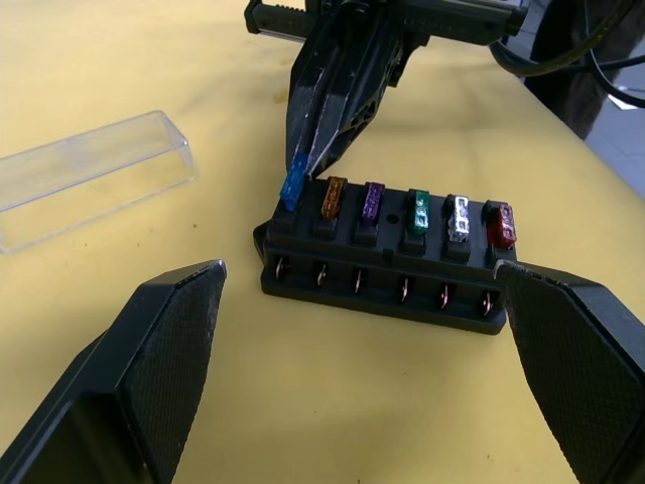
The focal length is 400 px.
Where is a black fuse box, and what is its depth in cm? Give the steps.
Pixel: (384, 269)
Opposite edges: (373, 312), (393, 190)
Size in pixels = sqrt((393 - 373)**2 + (312 - 190)**2) = 124 px
Real size ~ 5.0 cm
Depth = focal length * real size / size in pixels = 400 * 5.0 / 124 = 16.1 cm
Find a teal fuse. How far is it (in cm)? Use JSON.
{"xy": [419, 216], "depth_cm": 14.8}
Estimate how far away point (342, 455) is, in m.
0.122
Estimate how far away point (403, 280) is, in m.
0.150
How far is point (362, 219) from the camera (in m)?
0.149
